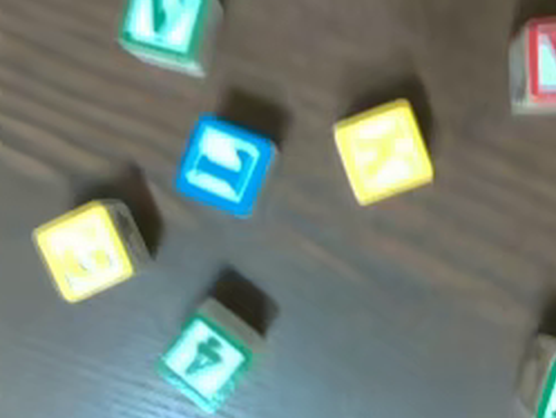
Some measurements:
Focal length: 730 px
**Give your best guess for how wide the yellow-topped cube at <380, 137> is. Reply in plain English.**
Around 31mm, I'd say.

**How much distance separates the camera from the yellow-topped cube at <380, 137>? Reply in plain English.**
About 274mm.

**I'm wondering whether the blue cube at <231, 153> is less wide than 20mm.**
no

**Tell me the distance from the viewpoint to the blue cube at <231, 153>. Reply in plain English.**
Its depth is about 277mm.

